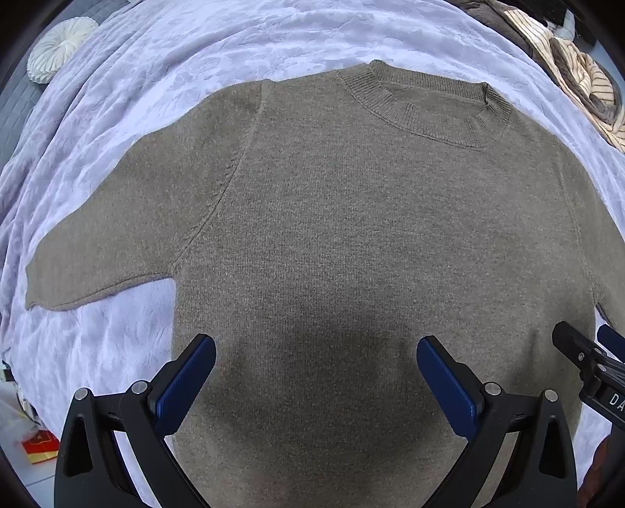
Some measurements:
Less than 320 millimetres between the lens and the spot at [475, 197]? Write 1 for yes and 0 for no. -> 1
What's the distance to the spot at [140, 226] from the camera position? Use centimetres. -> 17.1 centimetres
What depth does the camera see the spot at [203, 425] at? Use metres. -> 0.139 metres
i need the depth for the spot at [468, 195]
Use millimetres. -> 151 millimetres
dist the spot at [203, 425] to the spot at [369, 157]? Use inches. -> 9.3 inches
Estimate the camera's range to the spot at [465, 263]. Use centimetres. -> 14.0 centimetres
